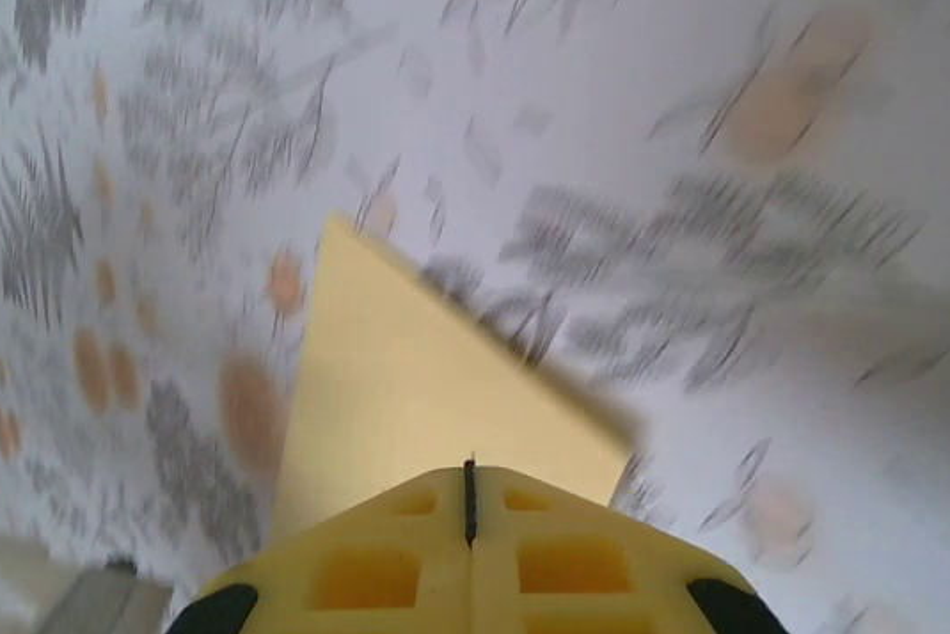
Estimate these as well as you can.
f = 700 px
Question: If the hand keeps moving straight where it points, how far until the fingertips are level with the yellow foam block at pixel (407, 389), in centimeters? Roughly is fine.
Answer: 6 cm

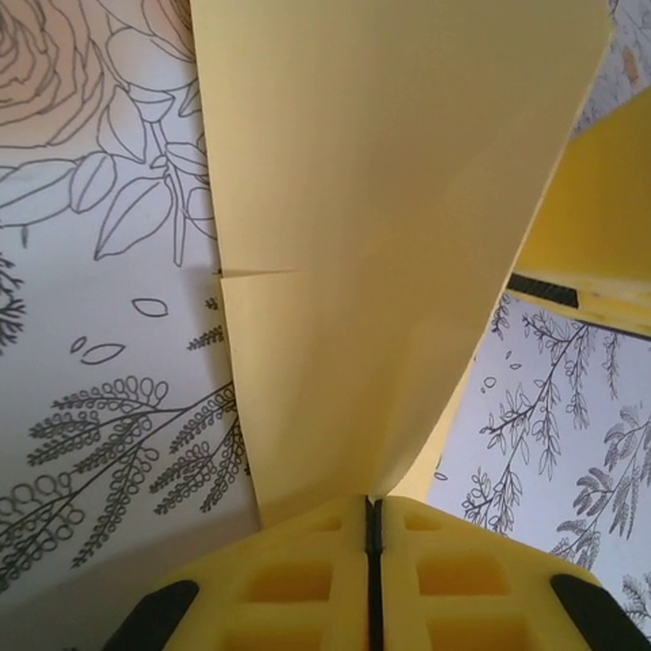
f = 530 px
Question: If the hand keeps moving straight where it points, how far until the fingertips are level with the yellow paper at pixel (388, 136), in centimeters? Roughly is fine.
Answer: 3 cm

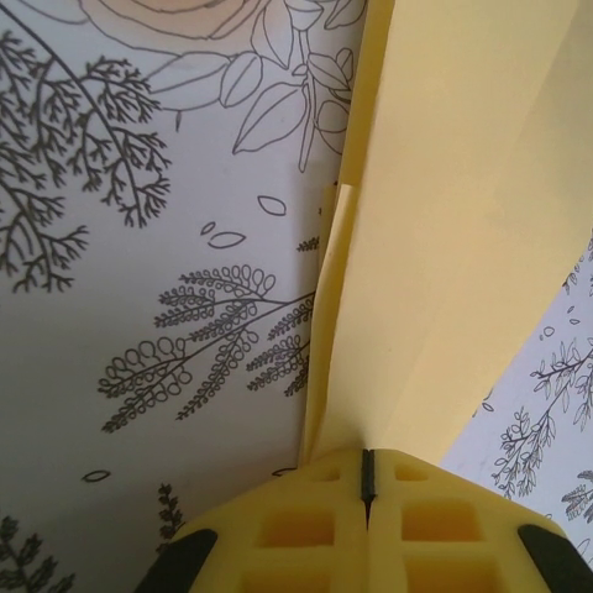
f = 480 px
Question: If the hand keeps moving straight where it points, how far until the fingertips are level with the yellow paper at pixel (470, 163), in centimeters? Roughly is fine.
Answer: 4 cm

